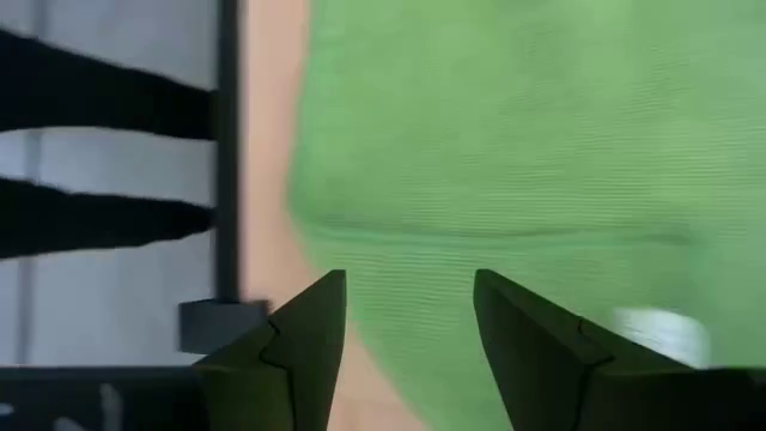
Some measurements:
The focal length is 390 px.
Is the white tag at 661,329 lost if only the left half of the frame is kept?
a. no
b. yes
b
Of right or left, which half of the picture lacks the part of the green microfiber towel at 533,145?
a. right
b. left
b
If the photo were flipped horizontally, which side would the white tag at 661,329 be on, right or left?
a. right
b. left
b
